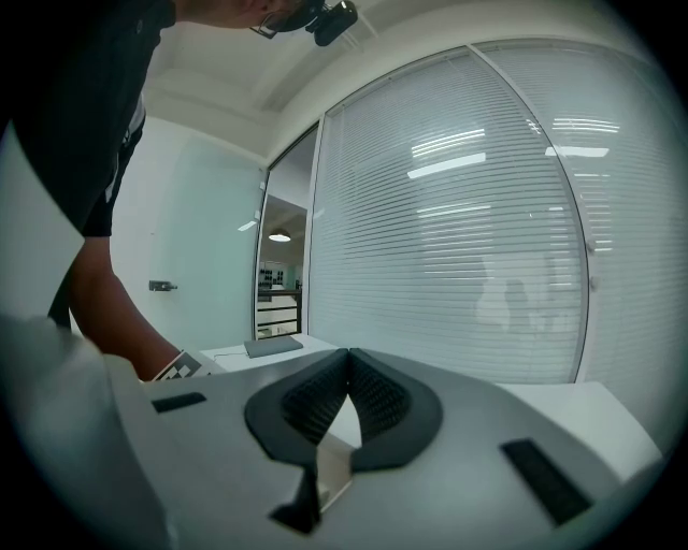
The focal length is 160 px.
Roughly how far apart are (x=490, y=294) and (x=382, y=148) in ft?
2.41

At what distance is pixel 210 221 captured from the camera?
1.13m

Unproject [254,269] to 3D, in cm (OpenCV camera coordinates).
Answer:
(-89.1, 0.9, 142.3)

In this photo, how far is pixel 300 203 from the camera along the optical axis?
6.983 feet

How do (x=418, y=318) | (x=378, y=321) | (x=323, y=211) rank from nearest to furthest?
(x=418, y=318), (x=378, y=321), (x=323, y=211)

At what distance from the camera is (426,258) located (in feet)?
1.63

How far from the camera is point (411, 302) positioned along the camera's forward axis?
514mm

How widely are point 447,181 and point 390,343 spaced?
597mm

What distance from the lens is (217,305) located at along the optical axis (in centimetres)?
115.4

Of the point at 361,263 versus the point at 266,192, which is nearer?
the point at 361,263

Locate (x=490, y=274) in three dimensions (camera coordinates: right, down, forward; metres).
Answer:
(0.396, 0.018, 0.367)

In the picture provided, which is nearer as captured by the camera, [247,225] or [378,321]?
[378,321]

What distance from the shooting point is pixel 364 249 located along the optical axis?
660 mm

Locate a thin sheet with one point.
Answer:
[333, 457]

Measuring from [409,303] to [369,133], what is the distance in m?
0.86

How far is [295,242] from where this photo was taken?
283.9cm

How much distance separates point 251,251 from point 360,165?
1.25m

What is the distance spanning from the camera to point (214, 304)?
113.7 cm
